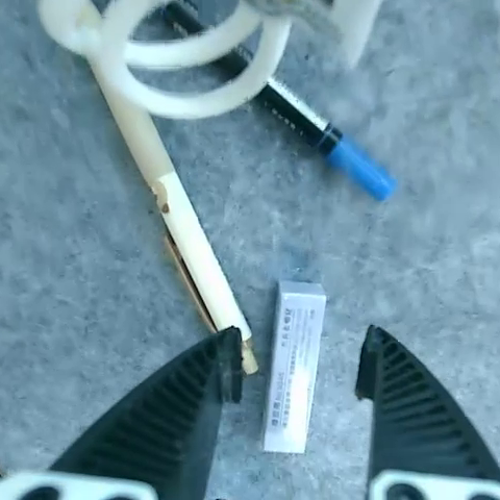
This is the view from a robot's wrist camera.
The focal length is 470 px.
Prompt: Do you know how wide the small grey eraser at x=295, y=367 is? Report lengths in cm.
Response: 1.7 cm

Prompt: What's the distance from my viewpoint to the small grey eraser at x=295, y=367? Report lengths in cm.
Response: 16.8 cm

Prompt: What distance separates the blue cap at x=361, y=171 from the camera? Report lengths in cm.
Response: 16.2 cm

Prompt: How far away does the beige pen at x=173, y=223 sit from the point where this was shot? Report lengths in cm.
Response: 16.3 cm

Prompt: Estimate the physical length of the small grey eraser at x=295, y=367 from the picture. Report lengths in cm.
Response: 6.5 cm

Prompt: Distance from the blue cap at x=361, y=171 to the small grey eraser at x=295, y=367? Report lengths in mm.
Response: 73 mm

